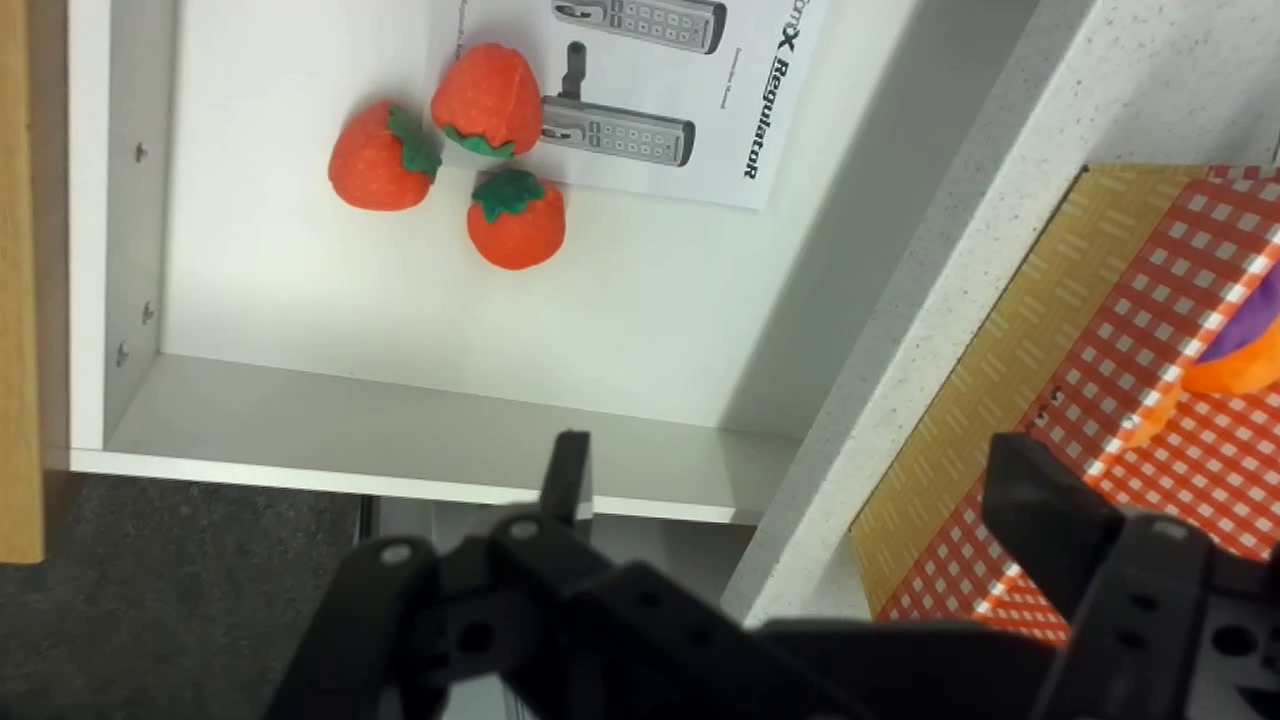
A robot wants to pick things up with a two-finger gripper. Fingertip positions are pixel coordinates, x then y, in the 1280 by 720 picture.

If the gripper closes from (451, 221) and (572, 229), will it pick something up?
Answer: Yes

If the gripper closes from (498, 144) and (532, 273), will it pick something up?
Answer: No

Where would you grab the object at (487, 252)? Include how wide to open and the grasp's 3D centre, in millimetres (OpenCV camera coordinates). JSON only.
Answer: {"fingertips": [[447, 227], [579, 198]], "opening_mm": 73, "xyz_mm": [-69, -80, 396]}

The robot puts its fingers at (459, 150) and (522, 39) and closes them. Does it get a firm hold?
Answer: Yes

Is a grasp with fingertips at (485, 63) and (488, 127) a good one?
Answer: No

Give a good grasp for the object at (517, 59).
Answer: [[406, 81], [562, 119]]

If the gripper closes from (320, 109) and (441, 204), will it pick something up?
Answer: Yes

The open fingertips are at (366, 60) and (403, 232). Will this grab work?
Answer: Yes

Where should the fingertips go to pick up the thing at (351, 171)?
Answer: [[312, 135], [459, 179]]

